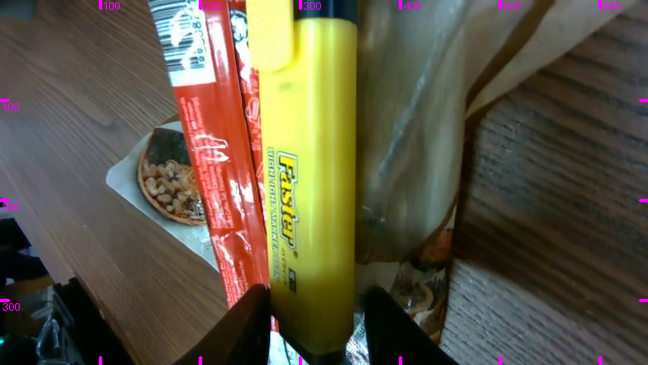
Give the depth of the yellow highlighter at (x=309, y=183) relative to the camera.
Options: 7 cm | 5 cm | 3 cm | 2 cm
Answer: 7 cm
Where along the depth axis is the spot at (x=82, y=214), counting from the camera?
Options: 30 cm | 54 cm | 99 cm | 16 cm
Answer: 30 cm
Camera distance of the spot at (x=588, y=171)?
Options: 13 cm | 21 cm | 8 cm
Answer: 8 cm
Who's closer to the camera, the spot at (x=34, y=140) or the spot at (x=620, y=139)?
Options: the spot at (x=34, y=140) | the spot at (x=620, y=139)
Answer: the spot at (x=620, y=139)
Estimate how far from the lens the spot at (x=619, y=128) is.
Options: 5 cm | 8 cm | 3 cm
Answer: 8 cm
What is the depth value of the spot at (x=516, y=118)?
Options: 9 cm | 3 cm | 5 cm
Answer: 9 cm
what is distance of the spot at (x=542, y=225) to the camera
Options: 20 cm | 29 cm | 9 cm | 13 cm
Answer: 9 cm
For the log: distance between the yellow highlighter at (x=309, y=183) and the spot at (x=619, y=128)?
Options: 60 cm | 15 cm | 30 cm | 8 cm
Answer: 8 cm
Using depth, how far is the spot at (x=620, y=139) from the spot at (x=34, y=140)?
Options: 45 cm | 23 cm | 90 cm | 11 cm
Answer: 45 cm
